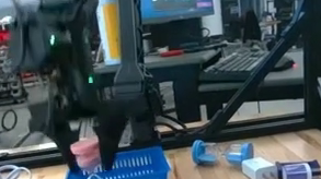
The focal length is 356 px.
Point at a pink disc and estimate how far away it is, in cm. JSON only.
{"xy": [86, 151], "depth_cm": 54.2}
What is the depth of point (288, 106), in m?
0.926
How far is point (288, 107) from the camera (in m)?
0.926
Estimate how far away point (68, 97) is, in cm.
49.0
